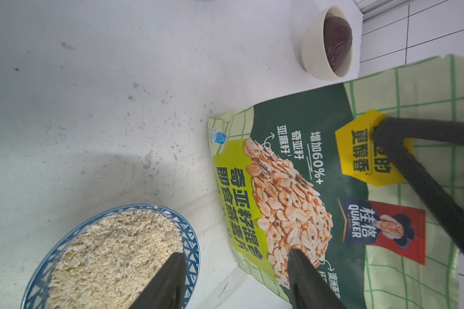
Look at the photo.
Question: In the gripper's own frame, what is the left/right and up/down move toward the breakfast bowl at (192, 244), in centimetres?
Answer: Left: 3.5 cm; down: 6.6 cm

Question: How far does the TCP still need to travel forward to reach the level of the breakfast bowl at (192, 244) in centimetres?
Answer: ~6.0 cm

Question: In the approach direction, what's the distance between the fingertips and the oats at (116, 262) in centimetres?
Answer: ~2.9 cm

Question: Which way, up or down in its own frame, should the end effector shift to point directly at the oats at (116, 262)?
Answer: Down

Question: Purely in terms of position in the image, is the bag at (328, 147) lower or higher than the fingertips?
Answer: Higher

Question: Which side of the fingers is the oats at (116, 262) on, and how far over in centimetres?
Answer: Left: 8.6 cm

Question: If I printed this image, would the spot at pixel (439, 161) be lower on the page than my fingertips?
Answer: No

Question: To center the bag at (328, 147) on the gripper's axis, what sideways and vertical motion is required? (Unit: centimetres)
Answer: Right: 6.4 cm; up: 3.6 cm

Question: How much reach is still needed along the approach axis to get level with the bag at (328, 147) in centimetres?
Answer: ~4.8 cm

